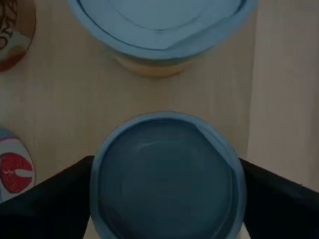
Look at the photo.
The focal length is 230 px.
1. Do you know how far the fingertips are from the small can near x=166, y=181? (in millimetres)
15mm.
